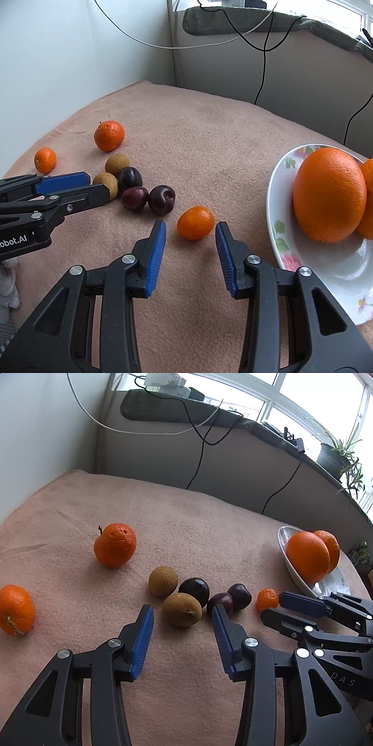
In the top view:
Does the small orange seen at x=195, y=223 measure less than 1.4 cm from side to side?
No.
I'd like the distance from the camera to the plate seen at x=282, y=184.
13 cm.
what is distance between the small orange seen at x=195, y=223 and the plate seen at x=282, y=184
8 cm.
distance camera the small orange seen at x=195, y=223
12 cm.
